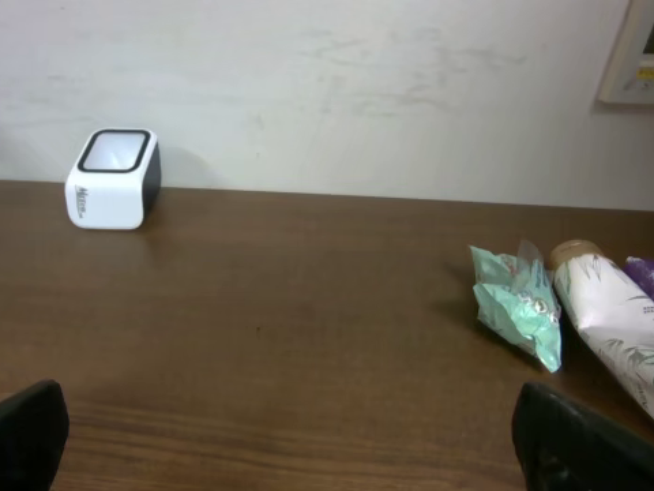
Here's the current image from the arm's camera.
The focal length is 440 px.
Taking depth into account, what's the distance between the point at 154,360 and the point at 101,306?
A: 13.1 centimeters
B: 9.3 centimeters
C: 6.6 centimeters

B

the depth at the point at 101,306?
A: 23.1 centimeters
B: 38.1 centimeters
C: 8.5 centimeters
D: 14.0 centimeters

B

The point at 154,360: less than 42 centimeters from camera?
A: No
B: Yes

B

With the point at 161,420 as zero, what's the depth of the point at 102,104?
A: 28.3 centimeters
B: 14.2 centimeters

A

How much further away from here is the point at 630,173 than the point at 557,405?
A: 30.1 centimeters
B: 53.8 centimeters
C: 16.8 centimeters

B

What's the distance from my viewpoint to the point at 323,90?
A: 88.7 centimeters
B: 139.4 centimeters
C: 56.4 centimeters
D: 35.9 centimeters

C

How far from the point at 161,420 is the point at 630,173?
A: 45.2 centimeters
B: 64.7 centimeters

B

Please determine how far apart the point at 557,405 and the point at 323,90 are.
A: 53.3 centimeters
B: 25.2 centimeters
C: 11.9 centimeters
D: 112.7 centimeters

A

